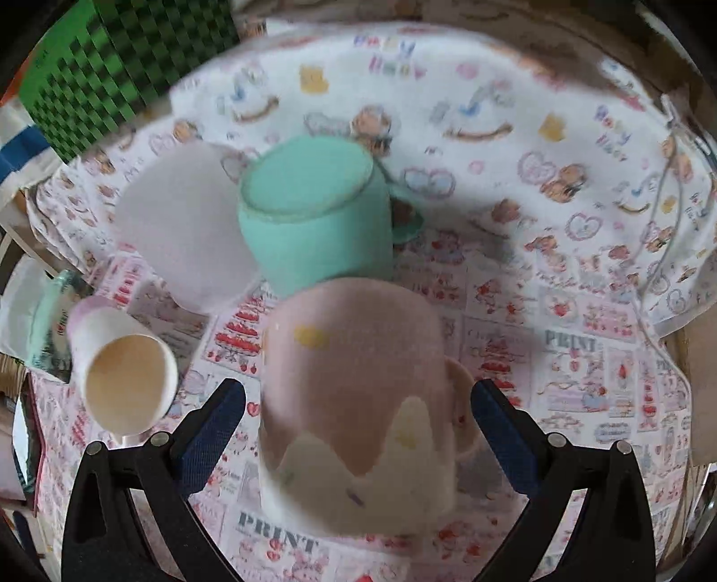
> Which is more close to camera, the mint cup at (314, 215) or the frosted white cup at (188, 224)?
the mint cup
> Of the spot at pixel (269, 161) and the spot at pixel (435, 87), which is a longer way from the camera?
the spot at pixel (269, 161)
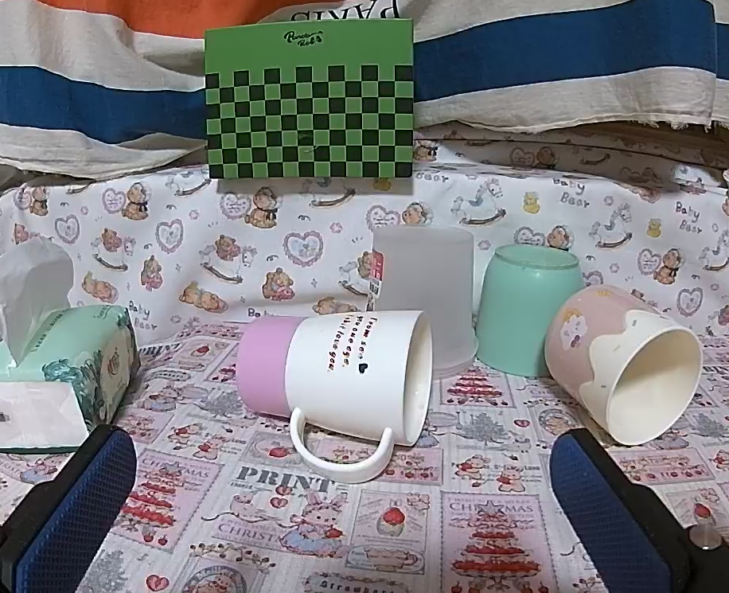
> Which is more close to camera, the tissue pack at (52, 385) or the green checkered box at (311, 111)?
the tissue pack
